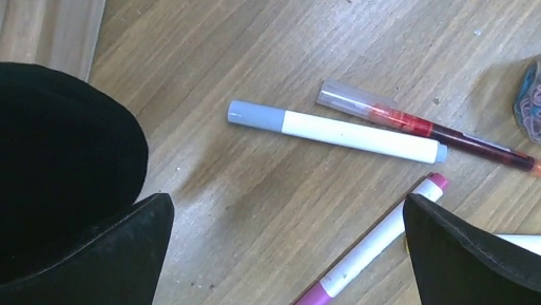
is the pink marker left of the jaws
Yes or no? No.
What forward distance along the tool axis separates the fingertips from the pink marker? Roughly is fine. 2 cm more.
